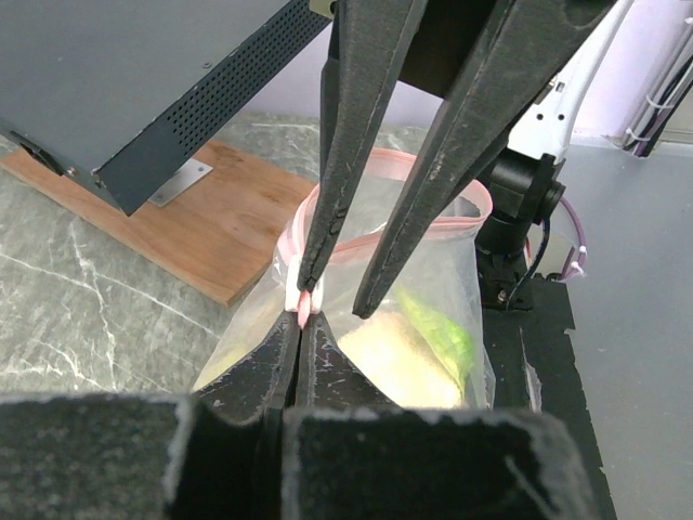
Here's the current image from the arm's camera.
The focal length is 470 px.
* **estimated 3D distance, point 566,274 to point 323,352 (mm):** 529
* **nearer to lens (point 183,160 / point 267,362):** point 267,362
* **camera depth of point 323,352 (mm):** 102
* **point 616,206 distance from viewpoint (mm):** 654
* **point 444,413 to point 183,160 straight line (mm):** 299
* **estimated depth of point 441,148 (mm):** 100
* **dist point 267,362 to point 441,148 (mm):** 58
